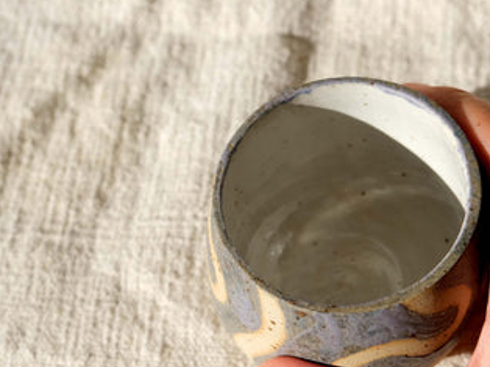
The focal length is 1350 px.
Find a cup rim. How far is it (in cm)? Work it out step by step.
Position in the image: (404, 291)
Edges: (214, 185), (479, 210)
Apparent span = √((479 − 214)² + (210 − 185)²) = 266 px
Physical span ≈ 7.3 cm
Depth = focal length × physical span / apparent span = 1350 × 7.3 / 266 = 37.0 cm
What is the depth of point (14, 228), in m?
0.50
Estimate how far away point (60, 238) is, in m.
0.49
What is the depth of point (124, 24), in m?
0.53
